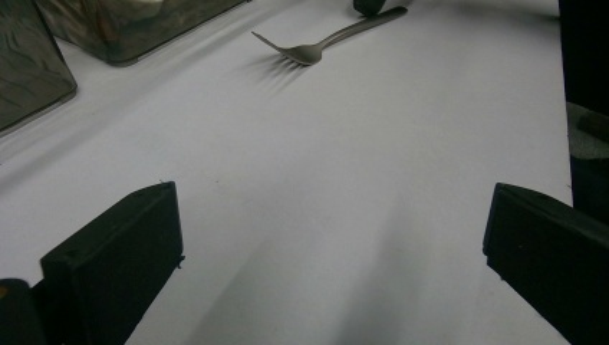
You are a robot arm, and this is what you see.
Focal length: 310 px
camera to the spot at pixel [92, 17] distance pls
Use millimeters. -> 173 mm
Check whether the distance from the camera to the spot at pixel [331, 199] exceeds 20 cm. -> No
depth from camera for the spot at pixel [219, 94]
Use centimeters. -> 19.2 cm
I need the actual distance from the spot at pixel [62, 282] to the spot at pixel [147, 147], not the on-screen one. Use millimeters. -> 120 mm
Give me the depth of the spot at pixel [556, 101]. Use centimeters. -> 23.6 cm
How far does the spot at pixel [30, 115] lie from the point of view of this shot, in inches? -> 6.2 in
